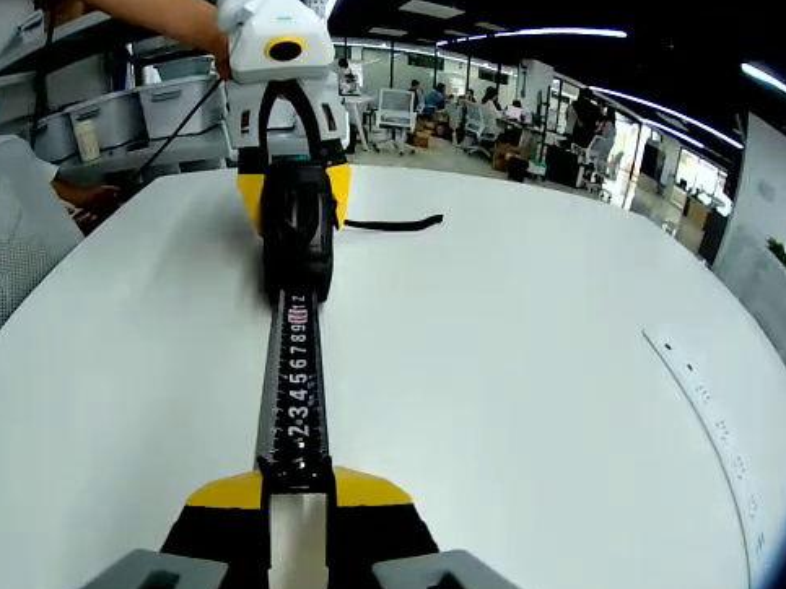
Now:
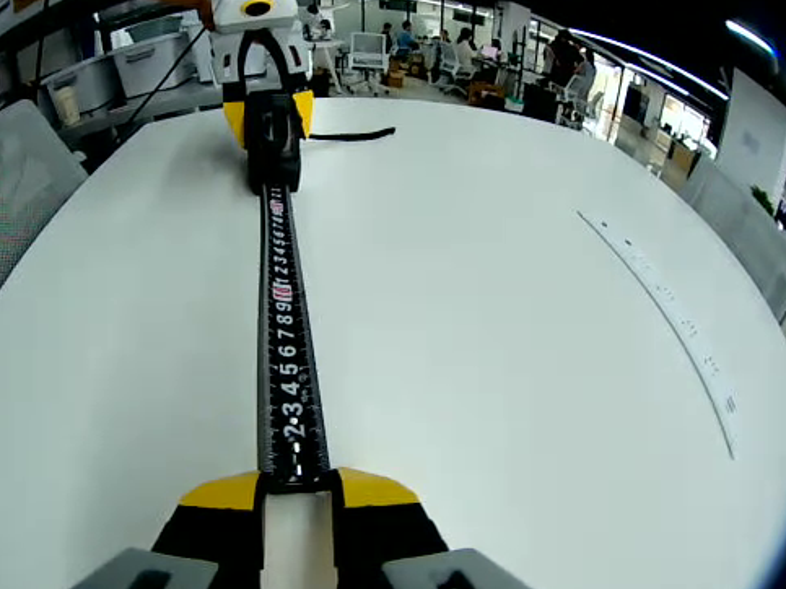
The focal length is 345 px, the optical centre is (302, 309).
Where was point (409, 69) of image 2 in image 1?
[434, 128]
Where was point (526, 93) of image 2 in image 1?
[548, 155]
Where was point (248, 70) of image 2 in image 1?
[273, 125]
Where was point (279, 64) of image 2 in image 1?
[308, 126]
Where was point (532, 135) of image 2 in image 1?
[579, 218]
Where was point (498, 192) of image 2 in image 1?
[562, 311]
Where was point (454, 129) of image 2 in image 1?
[502, 213]
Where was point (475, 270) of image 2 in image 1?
[545, 447]
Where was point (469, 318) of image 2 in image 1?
[533, 525]
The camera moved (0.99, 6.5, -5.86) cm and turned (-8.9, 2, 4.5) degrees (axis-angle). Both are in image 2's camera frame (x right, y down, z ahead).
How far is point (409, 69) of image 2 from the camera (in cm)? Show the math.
In image 1: (434, 128)
Lens distortion: too large to triangulate
Depth ≈ 438.9 cm
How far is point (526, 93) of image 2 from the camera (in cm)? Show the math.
In image 1: (548, 155)
Lens distortion: too large to triangulate
Depth ≈ 328.5 cm
